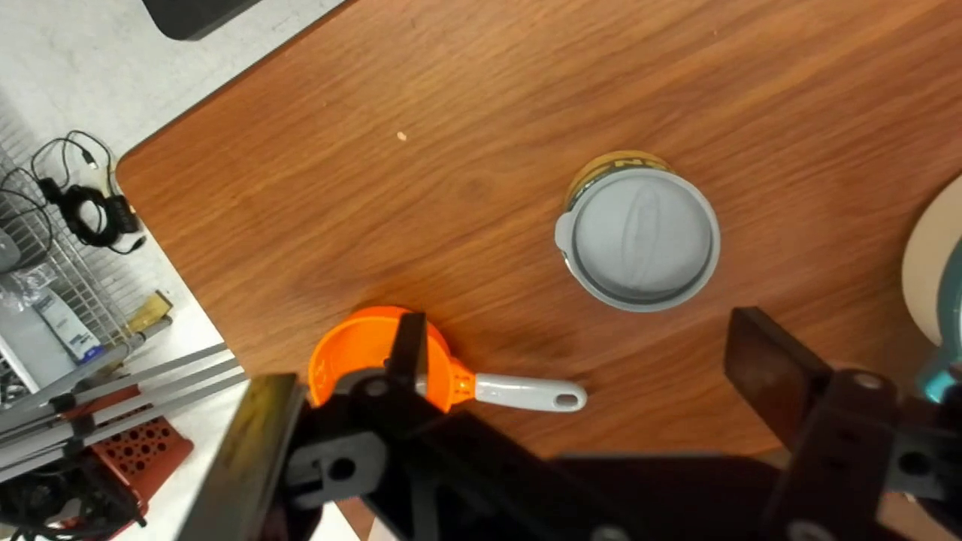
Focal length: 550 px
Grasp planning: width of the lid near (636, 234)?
About 6.5 cm.
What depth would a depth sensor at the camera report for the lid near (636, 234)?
About 24.4 cm.
